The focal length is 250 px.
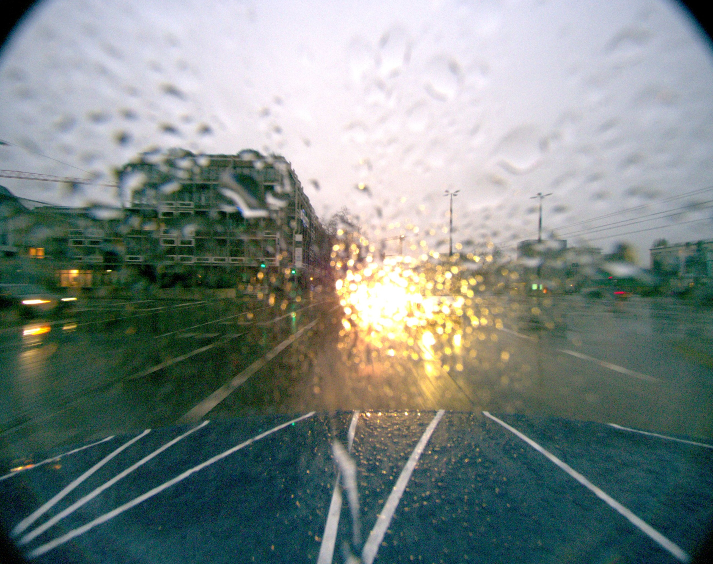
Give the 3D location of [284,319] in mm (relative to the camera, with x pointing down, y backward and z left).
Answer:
(1574, -11375, 3317)

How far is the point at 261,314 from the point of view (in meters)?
12.6

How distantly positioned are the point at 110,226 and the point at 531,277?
87167 millimetres

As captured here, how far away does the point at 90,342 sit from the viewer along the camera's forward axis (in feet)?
23.8

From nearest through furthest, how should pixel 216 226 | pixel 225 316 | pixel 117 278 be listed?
pixel 225 316 < pixel 216 226 < pixel 117 278

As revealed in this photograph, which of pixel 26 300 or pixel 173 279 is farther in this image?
pixel 173 279

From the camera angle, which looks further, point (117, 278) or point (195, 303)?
point (117, 278)

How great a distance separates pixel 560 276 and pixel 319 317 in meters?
73.3

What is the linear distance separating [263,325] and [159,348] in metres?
3.61

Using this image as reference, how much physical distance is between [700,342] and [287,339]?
10.9m

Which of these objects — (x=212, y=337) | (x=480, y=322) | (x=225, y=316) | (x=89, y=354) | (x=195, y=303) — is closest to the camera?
(x=89, y=354)

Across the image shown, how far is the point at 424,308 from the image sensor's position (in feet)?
36.9

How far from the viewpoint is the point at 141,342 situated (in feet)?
23.9

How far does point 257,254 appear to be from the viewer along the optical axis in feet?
125

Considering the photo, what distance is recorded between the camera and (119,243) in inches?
1583

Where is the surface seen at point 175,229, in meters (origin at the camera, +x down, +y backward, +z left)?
(-8.15, -36.92, 26.93)

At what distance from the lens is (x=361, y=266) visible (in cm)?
6075

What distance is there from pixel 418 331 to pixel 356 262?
169 ft

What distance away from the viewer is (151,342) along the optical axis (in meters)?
7.26

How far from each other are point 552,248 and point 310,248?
5975 centimetres

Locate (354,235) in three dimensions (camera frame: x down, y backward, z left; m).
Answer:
(-9.25, -47.05, 0.54)

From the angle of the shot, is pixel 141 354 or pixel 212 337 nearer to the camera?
pixel 141 354

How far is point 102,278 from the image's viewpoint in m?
40.7
